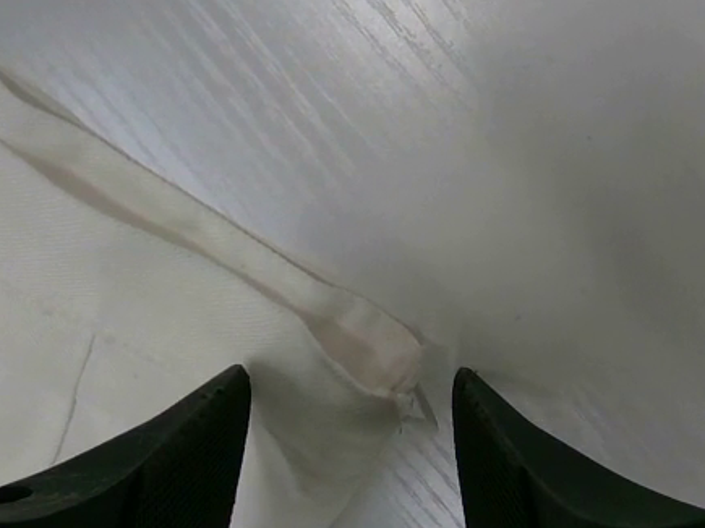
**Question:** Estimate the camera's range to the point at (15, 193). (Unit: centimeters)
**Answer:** I'd estimate 15.9 centimeters.

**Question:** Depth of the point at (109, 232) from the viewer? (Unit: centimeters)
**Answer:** Approximately 15.6 centimeters.

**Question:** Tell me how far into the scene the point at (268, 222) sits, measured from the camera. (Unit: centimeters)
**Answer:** I'd estimate 14.7 centimeters.

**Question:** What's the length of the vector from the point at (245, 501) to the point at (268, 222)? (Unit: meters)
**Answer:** About 0.077 meters, straight-line.

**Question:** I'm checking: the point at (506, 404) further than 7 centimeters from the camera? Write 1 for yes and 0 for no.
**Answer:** 1

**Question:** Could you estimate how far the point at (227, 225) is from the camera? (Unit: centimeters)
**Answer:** The point at (227, 225) sits about 14.9 centimeters away.

